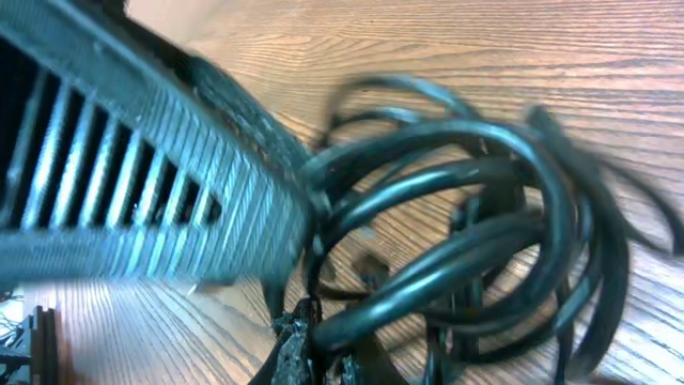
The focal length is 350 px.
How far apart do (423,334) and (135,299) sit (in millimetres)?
311

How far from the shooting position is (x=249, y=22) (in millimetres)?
635

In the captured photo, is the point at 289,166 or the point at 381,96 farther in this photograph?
the point at 381,96

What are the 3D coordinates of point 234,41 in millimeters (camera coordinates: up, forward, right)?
(270, 623, -189)

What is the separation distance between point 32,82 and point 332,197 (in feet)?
0.235

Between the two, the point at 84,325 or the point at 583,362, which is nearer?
the point at 583,362

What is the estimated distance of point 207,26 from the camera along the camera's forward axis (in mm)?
771

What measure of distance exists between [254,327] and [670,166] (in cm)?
27.3

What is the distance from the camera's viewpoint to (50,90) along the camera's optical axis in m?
0.062

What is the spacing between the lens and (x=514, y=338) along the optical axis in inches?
6.75

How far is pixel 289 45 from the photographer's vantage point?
491 millimetres

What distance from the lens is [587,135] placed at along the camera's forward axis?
206 mm

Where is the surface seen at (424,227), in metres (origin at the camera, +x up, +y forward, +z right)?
(-0.024, 0.230, 0.057)

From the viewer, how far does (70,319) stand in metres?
0.410

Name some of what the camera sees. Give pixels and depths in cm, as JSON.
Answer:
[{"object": "worktop", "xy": [429, 43], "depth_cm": 33.0}]

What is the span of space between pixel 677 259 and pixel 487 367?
99 mm

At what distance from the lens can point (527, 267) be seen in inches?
7.31

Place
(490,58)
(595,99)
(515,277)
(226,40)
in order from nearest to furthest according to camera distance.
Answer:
(515,277) < (595,99) < (490,58) < (226,40)
